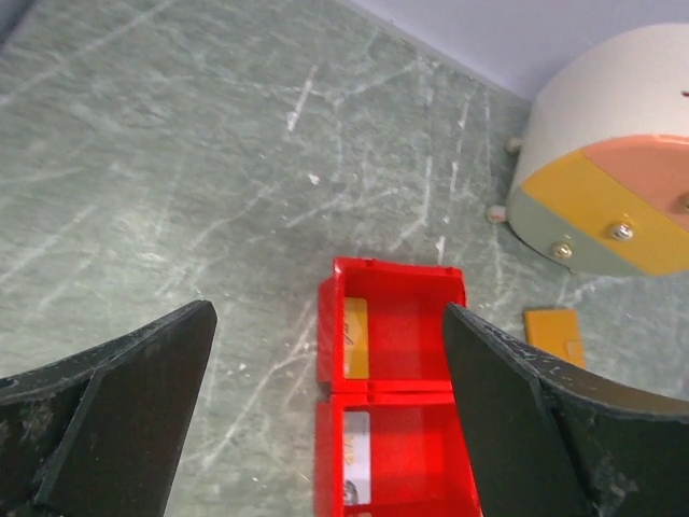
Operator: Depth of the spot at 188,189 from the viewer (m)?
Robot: 0.432
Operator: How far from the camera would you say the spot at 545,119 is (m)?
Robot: 0.487
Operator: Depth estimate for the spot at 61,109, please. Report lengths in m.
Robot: 0.407
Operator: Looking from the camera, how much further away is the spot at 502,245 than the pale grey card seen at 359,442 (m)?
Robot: 0.141
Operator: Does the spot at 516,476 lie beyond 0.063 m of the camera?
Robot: yep
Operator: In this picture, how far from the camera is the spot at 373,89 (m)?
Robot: 0.556
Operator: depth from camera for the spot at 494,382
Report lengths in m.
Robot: 0.099
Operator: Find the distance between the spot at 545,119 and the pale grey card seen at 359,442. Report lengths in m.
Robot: 0.417
